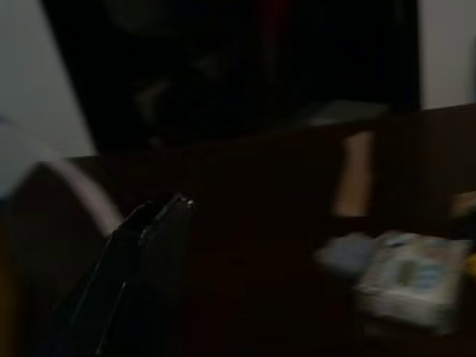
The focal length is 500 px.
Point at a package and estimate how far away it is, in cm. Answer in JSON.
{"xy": [412, 282], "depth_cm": 36.3}
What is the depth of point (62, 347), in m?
0.064
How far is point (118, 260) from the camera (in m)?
0.078
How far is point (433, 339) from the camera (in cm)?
34.0
